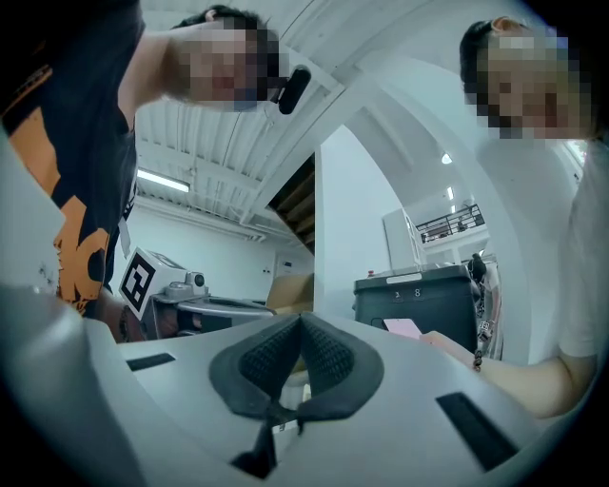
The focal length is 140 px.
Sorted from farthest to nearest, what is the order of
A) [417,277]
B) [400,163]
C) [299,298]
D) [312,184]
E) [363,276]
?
[400,163] → [312,184] → [363,276] → [299,298] → [417,277]

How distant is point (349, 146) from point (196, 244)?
3.716 m

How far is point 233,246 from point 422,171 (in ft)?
16.021

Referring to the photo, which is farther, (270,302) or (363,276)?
(363,276)

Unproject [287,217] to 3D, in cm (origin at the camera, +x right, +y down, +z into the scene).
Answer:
(-30.0, -45.6, 271.9)

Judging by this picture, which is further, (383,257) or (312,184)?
(312,184)

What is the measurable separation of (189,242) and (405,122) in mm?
4961

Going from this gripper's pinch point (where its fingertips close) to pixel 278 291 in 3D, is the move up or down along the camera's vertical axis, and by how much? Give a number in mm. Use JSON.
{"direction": "down", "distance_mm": 235}

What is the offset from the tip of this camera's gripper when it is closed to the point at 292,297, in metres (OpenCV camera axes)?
(-0.062, 0.303, 0.767)

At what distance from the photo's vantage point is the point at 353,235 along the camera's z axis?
1.164 metres

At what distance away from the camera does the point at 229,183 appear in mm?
2050

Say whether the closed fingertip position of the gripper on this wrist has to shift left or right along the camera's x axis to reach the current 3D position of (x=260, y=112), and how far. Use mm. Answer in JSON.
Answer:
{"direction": "left", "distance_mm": 470}

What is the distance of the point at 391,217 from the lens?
1.575m

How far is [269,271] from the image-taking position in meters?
3.771

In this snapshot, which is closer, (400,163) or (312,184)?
(312,184)

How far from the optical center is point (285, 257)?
413.1 cm

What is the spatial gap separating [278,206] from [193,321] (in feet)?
8.500

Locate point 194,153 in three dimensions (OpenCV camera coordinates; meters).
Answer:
(-1.376, -1.108, 1.391)

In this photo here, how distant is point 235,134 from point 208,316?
6.874 feet

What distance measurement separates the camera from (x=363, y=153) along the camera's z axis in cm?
221.4

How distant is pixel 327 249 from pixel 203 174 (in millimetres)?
2276

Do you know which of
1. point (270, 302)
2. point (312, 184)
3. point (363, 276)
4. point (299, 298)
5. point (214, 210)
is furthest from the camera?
point (214, 210)

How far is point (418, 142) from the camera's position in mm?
1939

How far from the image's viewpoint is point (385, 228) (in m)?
1.600

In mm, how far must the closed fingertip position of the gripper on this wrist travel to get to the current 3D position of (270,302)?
769

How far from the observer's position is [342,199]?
1.237 metres

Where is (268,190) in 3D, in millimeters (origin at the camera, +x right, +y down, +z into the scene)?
(-531, -774, 2104)
